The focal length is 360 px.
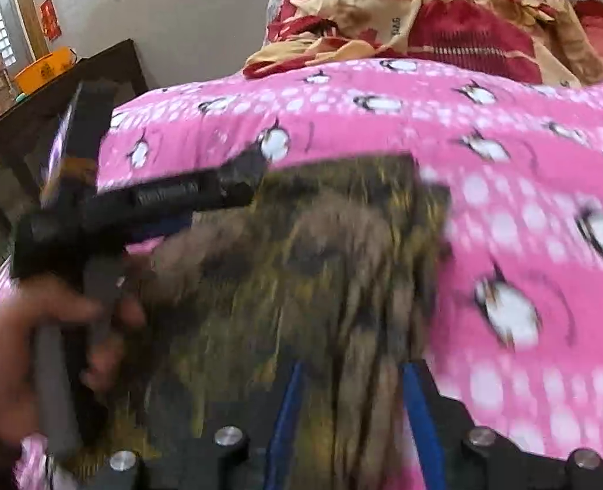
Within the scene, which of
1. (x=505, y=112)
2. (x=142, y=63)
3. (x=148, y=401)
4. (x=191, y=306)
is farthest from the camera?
(x=142, y=63)

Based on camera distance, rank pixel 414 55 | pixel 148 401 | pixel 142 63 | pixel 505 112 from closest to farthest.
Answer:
pixel 148 401 → pixel 505 112 → pixel 414 55 → pixel 142 63

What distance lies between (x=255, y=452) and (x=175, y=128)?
0.391 meters

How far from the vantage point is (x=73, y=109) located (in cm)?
16.6

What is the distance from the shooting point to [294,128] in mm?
327

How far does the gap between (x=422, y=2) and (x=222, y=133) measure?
54.8 cm

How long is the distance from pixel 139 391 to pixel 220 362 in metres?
0.061

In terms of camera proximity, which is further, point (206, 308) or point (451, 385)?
point (206, 308)

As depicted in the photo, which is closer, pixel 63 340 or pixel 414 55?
pixel 63 340

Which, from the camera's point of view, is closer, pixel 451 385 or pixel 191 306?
pixel 451 385

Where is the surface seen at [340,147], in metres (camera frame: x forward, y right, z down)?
(0.291, 0.031, -0.082)

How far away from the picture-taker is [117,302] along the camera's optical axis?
0.605 ft

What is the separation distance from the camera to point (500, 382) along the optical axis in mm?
152

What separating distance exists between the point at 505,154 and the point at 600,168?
0.087 m

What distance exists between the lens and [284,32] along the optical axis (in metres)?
0.610

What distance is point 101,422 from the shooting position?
0.544 ft

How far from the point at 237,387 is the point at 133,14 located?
1894mm

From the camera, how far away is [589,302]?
0.161m

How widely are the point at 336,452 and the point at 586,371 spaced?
141 mm

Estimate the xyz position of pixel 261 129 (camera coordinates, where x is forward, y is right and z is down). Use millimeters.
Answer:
(346, -42, -116)

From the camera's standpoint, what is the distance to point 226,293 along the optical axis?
0.198m

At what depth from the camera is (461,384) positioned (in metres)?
0.160

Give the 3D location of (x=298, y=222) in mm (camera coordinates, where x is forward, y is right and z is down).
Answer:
(238, -2, -15)
